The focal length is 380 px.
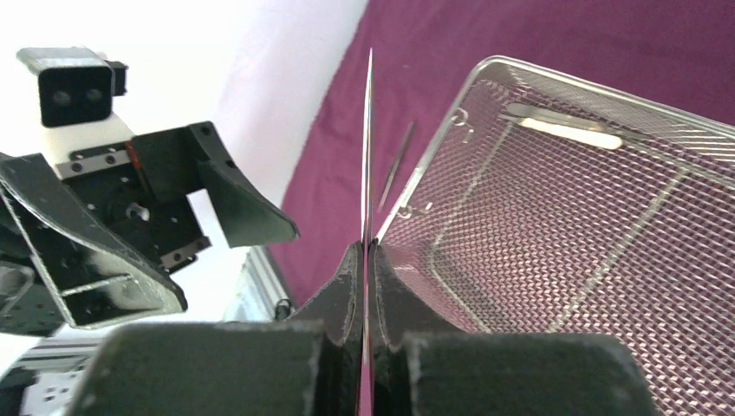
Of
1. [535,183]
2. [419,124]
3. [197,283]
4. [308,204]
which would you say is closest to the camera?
[535,183]

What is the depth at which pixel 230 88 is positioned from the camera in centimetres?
65.6

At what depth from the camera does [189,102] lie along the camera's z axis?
2.083 ft

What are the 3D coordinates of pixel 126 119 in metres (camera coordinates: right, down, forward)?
(-0.395, -0.145, 0.601)

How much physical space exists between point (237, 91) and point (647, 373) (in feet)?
2.216

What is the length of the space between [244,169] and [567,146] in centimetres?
58.7

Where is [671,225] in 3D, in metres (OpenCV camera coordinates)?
(0.224, 0.013, 0.275)

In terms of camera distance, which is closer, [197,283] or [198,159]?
[198,159]

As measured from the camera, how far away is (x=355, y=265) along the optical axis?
0.115 m

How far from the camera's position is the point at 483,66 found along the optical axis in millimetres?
355

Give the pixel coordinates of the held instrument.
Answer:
(368, 130)

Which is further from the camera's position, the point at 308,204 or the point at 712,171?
the point at 308,204

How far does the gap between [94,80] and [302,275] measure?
465mm

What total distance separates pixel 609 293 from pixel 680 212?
7.9 centimetres

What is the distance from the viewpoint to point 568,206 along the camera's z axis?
0.334 meters

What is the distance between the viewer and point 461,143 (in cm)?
39.0

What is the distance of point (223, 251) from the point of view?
811mm

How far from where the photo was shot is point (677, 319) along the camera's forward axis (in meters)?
0.262
